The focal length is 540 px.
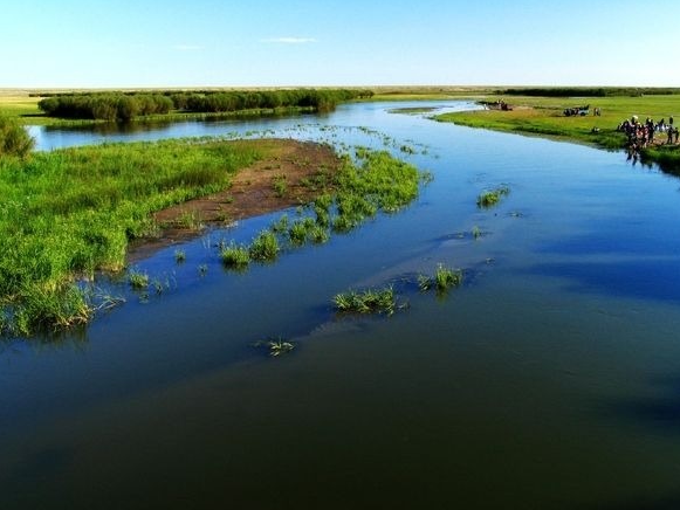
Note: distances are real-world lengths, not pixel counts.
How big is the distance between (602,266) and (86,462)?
13.4 meters

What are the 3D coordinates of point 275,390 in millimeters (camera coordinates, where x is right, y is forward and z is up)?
(-1123, 9464, -2360)

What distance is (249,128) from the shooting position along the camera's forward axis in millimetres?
59756

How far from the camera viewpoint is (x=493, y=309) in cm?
1234

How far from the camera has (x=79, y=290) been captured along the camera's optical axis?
1306cm

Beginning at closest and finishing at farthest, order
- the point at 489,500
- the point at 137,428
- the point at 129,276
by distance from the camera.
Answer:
the point at 489,500 < the point at 137,428 < the point at 129,276

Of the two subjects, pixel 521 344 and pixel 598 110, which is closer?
pixel 521 344

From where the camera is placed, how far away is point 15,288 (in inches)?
528

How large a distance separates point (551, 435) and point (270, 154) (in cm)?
3112

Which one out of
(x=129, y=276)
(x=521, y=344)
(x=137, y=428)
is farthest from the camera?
(x=129, y=276)

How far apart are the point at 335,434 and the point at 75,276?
984 cm

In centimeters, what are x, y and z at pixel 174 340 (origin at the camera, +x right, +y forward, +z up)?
(-348, 1142, -181)

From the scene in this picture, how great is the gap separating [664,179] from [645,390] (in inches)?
923

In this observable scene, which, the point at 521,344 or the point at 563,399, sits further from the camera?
the point at 521,344

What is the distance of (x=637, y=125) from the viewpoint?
3694 centimetres

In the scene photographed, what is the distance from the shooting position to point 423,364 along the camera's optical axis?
1009 cm

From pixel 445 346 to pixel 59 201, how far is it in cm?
1689

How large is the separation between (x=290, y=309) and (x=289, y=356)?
229cm

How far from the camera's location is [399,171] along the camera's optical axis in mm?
29447

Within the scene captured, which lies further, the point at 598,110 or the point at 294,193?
the point at 598,110

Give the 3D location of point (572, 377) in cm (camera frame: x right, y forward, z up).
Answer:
(413, 947, -216)

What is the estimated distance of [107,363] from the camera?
34.9ft

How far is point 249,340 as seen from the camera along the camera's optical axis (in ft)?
37.1
